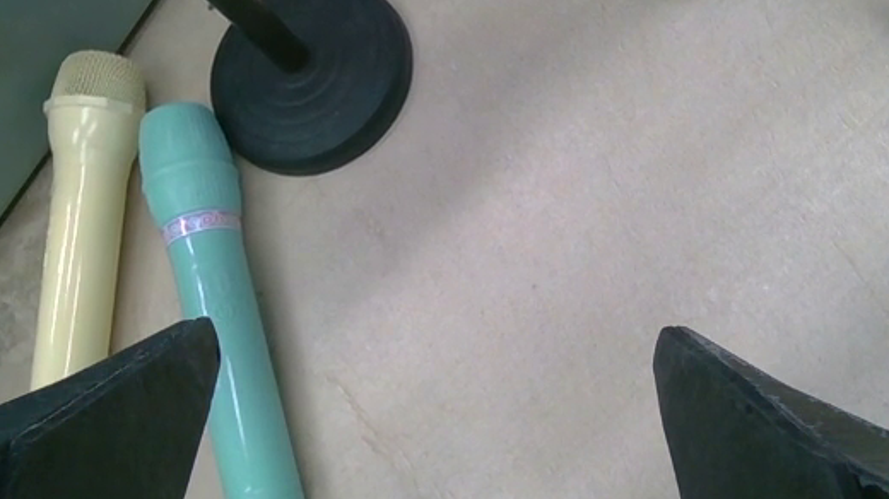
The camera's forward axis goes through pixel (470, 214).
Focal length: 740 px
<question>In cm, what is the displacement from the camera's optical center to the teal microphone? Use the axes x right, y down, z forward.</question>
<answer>[-13.4, -2.4, 34.9]</answer>
